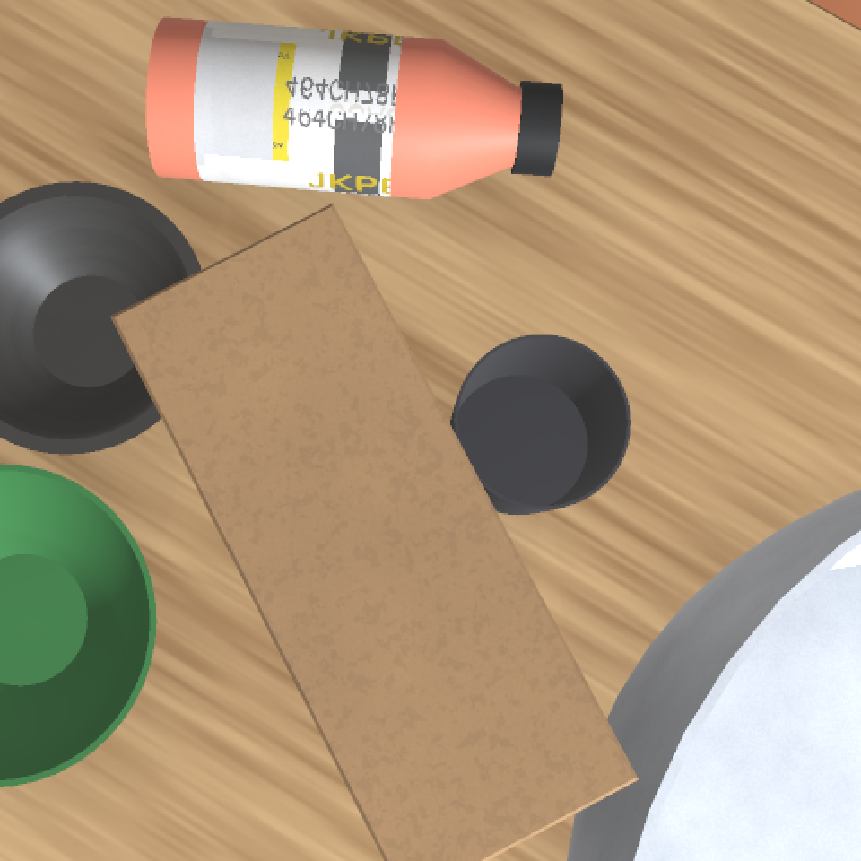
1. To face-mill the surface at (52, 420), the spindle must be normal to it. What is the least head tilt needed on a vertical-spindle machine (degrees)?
51°
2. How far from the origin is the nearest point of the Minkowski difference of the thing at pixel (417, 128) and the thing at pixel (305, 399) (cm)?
4.9 cm
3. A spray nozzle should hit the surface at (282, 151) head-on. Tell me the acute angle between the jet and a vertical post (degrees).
52°
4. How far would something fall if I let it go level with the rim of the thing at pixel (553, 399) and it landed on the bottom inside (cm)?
6.4 cm
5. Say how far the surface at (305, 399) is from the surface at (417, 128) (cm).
16.3 cm
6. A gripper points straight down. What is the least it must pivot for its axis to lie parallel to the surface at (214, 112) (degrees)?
62°
